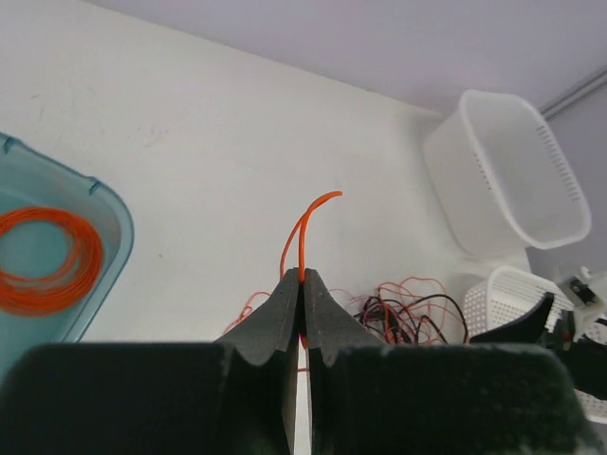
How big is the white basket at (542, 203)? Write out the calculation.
Physical size ≈ 32.4 cm
Edge pixels: (468, 91), (531, 244)
Size in the image = sqrt((531 - 468)^2 + (244 - 91)^2) = 165 px
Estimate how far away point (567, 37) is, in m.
0.729
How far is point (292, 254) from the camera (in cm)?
60.7
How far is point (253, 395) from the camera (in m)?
0.046
